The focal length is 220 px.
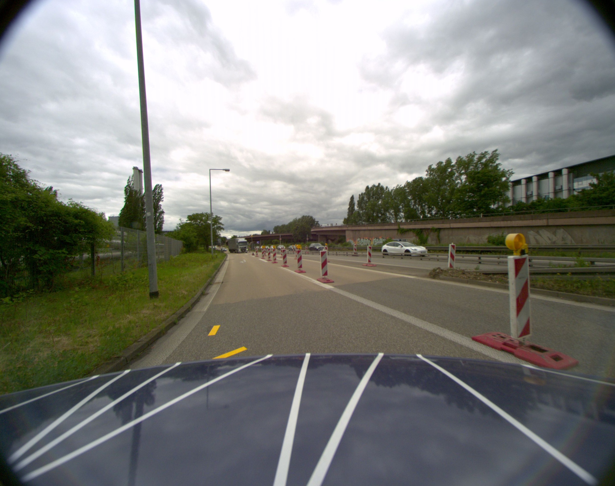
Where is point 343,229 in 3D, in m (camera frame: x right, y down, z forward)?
(9.89, -4.33, 60.55)

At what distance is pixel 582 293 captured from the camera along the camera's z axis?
4949 mm

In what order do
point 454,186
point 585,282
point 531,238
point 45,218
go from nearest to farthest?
point 585,282 < point 45,218 < point 531,238 < point 454,186

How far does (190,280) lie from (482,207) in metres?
44.8

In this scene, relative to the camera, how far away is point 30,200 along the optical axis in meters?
5.89

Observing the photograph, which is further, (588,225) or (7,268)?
(588,225)

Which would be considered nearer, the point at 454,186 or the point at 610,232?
the point at 610,232

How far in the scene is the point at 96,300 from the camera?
6.34 meters

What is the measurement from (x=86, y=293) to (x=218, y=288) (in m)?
4.25

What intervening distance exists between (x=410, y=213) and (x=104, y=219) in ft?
197

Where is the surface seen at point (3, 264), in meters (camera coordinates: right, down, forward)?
(-7.89, 0.49, 5.58)

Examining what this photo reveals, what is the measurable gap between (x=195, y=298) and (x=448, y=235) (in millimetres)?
34656

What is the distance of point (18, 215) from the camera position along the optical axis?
18.0ft

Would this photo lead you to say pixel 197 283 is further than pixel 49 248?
Yes

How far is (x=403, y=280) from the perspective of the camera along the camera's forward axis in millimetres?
9736

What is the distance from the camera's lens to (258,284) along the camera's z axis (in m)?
9.60

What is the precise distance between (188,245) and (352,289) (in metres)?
45.7

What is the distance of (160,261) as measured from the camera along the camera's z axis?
18.2 metres

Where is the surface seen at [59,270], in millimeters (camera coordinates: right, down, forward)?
(-8232, 828, 7139)

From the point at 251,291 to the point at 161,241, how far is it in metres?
15.7

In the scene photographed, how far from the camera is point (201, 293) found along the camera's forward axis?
769 cm

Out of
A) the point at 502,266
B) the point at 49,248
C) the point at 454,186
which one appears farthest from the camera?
the point at 454,186

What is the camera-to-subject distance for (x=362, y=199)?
7596 centimetres
